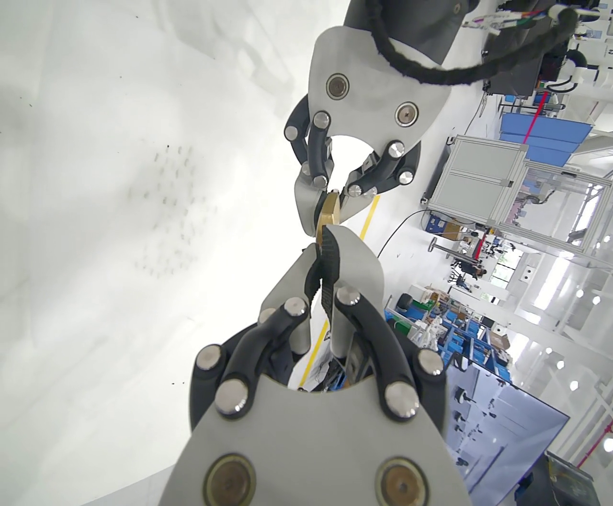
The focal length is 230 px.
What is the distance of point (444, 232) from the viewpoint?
3106 millimetres

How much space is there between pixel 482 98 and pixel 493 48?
0.774m

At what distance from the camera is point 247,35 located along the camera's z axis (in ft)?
0.764

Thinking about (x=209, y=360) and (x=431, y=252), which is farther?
(x=431, y=252)

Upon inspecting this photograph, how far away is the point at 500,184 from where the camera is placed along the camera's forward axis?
2.330 m

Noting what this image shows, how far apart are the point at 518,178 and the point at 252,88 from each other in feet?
9.835

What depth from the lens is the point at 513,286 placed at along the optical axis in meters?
4.948

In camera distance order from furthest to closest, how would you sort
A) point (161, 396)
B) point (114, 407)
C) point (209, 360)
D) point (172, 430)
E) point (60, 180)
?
point (172, 430) > point (161, 396) > point (114, 407) > point (60, 180) > point (209, 360)

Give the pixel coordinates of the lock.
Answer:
(330, 213)

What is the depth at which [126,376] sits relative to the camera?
0.274 meters

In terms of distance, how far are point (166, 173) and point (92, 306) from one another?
0.510 ft

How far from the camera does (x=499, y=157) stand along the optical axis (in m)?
2.356

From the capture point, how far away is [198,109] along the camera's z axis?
22.7 cm

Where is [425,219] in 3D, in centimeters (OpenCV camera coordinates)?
(165.6, -31.8, 322.1)

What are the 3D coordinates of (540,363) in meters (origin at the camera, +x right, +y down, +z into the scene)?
(4.865, 2.543, 4.442)

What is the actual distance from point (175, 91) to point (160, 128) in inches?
1.44

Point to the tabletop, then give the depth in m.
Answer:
(119, 191), 0.204 m

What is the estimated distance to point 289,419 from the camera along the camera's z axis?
0.059 m

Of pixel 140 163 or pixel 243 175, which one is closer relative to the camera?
pixel 140 163
